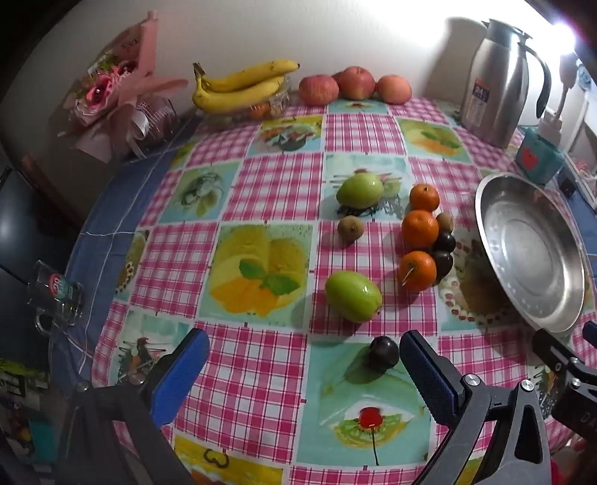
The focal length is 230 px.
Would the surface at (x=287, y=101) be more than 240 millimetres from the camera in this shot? yes
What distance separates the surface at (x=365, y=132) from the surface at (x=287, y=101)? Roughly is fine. 174 millimetres
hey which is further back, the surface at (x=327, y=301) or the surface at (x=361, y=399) the surface at (x=327, y=301)
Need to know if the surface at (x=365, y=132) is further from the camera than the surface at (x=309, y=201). yes
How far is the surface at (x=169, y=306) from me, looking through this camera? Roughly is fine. 236 millimetres
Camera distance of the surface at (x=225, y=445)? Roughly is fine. 151 millimetres
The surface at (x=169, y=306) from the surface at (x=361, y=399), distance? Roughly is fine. 229 millimetres
